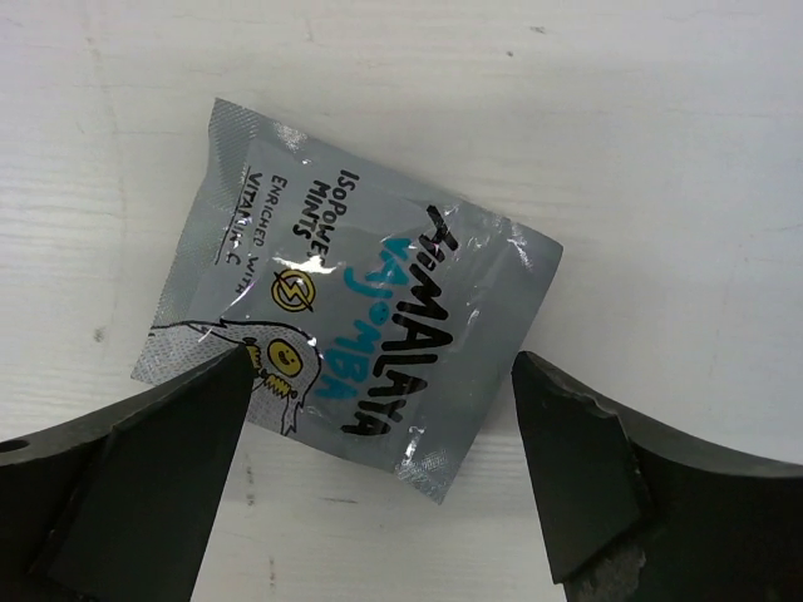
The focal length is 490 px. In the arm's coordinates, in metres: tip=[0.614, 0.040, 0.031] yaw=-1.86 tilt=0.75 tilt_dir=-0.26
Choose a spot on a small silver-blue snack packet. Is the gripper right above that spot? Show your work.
Small silver-blue snack packet: at (351, 320)
Going straight down, the gripper lands at: (381, 363)
Offset right in the image ≈ -0.008 m
Offset up in the image ≈ 0.014 m
Image right, in the arm's axes = (cos(yaw), sin(yaw)) = (cos(-1.86), sin(-1.86)) = (-0.285, -0.958)
Image up, in the arm's axes = (-sin(yaw), cos(yaw)) = (0.958, -0.285)
Move = offset right × image right + offset up × image up = -0.008 × (-0.285, -0.958) + 0.014 × (0.958, -0.285) = (0.016, 0.004) m
Target = tip + move = (0.614, 0.040) + (0.016, 0.004) = (0.630, 0.044) m
Distance to move = √(0.016² + 0.004²) = 0.016 m
Lined up (within 0.02 m)? 0.016 < 0.02, so yes
